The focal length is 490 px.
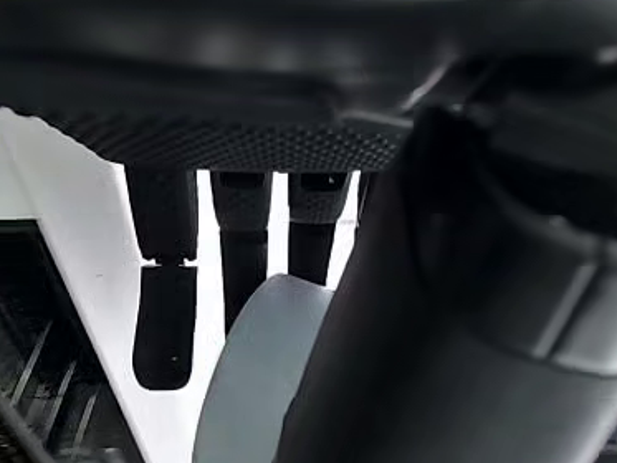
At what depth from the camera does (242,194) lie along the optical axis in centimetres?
14.2

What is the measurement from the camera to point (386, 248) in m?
0.049

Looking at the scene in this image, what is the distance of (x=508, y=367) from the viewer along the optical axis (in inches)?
1.75

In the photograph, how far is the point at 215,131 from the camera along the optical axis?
86 mm

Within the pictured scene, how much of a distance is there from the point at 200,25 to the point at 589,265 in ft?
0.124

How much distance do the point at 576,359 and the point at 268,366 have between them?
96mm

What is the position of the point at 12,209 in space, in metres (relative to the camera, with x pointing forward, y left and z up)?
(0.238, 0.144, 0.011)

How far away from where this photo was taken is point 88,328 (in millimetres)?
248

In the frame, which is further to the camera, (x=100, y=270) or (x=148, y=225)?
(x=100, y=270)

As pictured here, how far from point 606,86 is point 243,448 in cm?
11.1

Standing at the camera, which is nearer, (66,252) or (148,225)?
(148,225)

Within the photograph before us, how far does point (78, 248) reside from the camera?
0.715 ft

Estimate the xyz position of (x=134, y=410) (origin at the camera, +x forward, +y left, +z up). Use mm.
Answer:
(297, 111, -114)

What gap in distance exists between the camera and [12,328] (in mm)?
308

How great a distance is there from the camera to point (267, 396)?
0.126 m

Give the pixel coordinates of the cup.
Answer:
(247,394)

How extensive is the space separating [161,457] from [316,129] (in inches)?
13.01

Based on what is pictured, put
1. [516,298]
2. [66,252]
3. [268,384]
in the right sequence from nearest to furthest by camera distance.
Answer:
1. [516,298]
2. [268,384]
3. [66,252]
